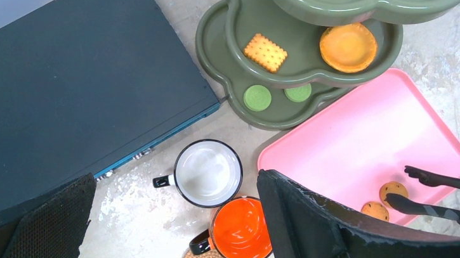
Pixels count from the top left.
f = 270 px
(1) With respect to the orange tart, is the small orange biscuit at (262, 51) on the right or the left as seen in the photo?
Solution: left
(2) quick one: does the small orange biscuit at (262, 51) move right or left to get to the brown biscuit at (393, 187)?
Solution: right
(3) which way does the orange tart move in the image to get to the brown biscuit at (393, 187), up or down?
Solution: down
